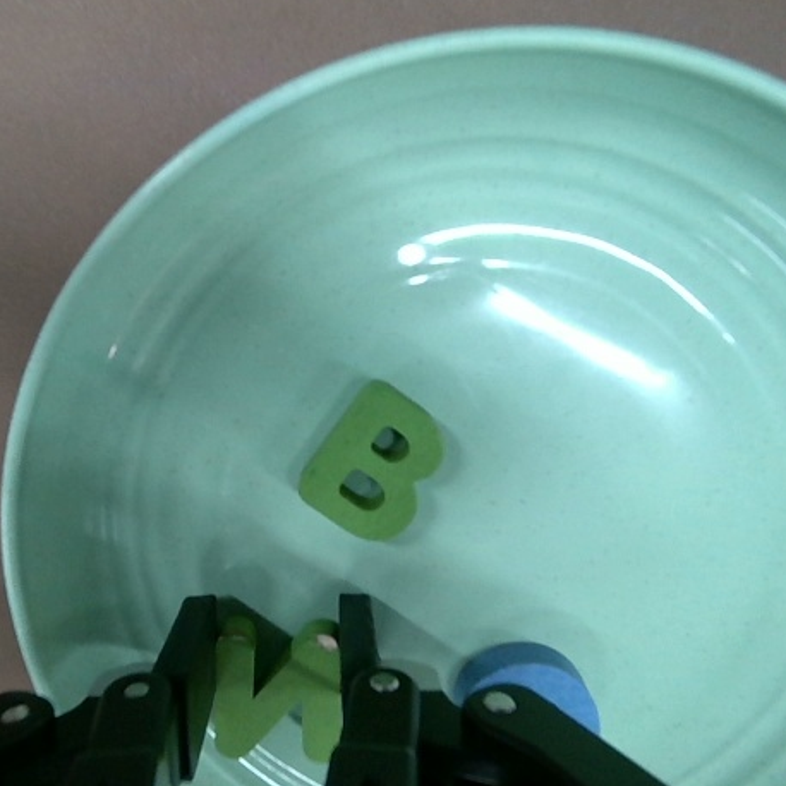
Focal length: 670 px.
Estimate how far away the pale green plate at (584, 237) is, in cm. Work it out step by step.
Real size ≈ 13.3 cm
Edge pixels: (434, 38), (434, 670)
Size in the image = 670 - 38 = 632 px
Depth = focal length * real size / size in the image = 670 * 13.3 / 632 = 14.1 cm
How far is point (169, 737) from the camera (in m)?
0.11
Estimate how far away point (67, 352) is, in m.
0.13
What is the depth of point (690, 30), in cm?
13.0
